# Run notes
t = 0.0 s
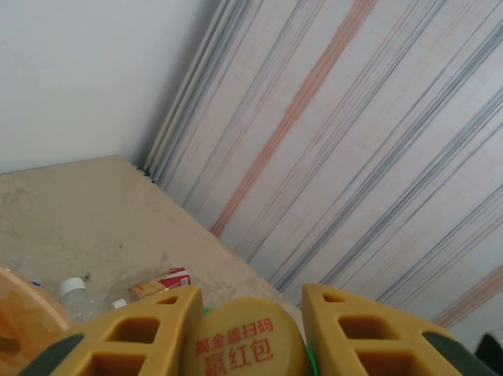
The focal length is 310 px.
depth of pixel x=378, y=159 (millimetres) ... 633
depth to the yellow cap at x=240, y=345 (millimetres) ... 71
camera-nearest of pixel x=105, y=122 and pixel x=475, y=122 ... pixel x=475, y=122
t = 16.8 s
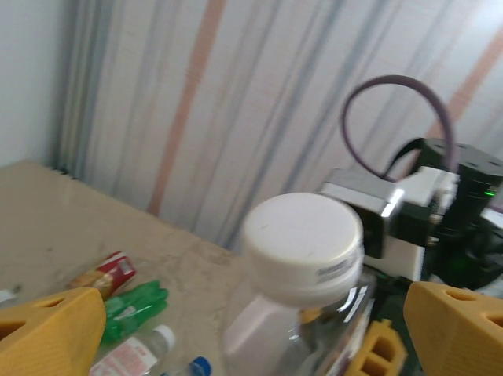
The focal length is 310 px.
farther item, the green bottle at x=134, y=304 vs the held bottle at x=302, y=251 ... green bottle
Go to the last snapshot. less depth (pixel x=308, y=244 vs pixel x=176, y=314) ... pixel x=308, y=244
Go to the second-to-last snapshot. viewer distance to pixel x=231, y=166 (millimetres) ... 777
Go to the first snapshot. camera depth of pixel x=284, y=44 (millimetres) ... 662
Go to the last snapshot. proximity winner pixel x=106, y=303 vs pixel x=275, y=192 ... pixel x=106, y=303
